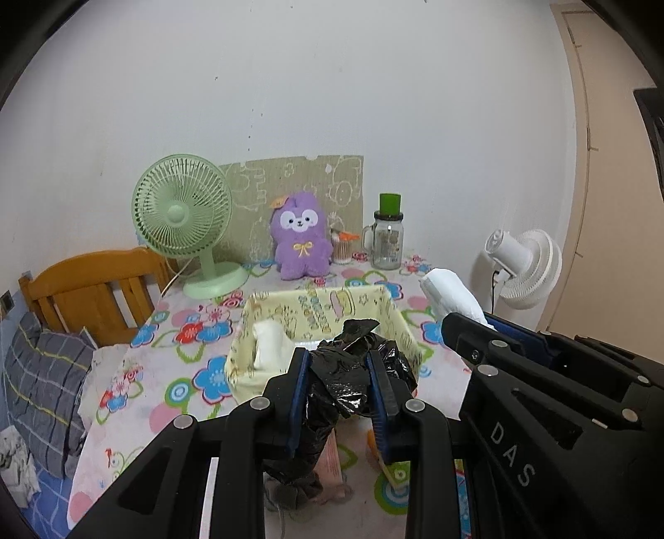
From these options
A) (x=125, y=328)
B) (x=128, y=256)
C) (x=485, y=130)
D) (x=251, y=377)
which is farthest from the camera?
(x=125, y=328)

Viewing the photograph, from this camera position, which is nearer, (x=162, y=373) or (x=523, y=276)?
(x=162, y=373)

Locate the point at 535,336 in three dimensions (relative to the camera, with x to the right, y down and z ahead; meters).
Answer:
(0.096, 0.022, 0.092)

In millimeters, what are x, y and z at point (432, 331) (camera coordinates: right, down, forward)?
(169, 72, 417)

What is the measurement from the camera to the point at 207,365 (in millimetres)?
353

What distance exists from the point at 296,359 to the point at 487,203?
0.912 m

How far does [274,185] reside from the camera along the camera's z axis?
620 mm

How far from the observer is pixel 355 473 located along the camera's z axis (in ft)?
0.706

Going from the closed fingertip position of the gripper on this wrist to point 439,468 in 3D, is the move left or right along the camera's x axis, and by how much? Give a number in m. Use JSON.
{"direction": "right", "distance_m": 0.026}

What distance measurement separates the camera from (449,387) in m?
0.307

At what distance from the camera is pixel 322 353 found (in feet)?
0.389

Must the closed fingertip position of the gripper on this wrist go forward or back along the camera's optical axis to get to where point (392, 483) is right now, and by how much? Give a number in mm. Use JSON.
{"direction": "forward", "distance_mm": 60}

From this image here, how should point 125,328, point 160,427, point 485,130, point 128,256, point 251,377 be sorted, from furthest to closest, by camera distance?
1. point 125,328
2. point 485,130
3. point 128,256
4. point 160,427
5. point 251,377

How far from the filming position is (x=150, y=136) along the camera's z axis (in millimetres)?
465

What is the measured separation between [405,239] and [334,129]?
0.389 m

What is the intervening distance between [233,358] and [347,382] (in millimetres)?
182

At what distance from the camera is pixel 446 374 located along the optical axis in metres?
0.328

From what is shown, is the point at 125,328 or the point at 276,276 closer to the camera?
the point at 276,276

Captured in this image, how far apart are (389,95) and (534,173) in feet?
2.226

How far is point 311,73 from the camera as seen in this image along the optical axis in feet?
1.583

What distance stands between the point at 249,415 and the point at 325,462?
205 mm

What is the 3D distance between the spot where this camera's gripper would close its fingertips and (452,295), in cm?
7.5

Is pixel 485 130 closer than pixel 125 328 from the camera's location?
Yes

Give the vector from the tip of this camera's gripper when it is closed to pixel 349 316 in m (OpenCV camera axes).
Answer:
(0.021, 0.005, 0.239)

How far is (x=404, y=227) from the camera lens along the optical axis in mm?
741

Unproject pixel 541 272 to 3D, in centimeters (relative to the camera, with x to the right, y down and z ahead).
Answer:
(62.7, -5.1, 58.4)

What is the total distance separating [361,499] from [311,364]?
0.635 ft
